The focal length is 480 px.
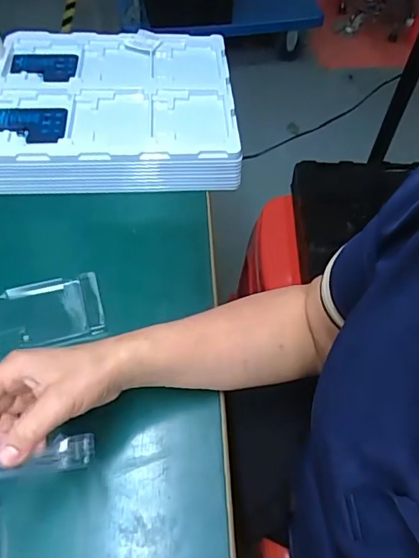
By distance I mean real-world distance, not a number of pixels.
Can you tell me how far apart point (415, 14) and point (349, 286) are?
6.754 feet

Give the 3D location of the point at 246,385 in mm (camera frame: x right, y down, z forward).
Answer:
(35, 100, 457)

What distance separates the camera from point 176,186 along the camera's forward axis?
61.6cm

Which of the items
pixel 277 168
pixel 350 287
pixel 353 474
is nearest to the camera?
pixel 353 474

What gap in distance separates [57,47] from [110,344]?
0.519 meters

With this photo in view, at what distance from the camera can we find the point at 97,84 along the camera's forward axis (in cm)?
65.3

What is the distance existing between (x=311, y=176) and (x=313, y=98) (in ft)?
3.742

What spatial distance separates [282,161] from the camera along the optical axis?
1.077 m

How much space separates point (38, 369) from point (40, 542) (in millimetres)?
134

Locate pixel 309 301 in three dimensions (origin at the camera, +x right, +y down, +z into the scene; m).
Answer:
(0.096, 0.021, 0.461)

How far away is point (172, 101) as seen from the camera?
0.643 meters

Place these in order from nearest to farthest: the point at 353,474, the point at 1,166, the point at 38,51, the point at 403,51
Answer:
1. the point at 353,474
2. the point at 1,166
3. the point at 38,51
4. the point at 403,51

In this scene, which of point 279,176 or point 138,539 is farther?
point 279,176

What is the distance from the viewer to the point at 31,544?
0.381m

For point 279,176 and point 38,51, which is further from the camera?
point 279,176

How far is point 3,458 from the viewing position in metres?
0.334

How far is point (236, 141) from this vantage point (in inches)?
22.65

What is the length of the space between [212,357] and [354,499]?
17.9 cm

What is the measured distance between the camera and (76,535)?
38.9cm

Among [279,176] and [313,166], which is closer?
[313,166]

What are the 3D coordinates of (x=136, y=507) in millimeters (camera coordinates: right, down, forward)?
(-59, 187, 403)

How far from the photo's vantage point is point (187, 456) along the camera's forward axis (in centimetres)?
42.6

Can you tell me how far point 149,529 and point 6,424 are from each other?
0.147 meters
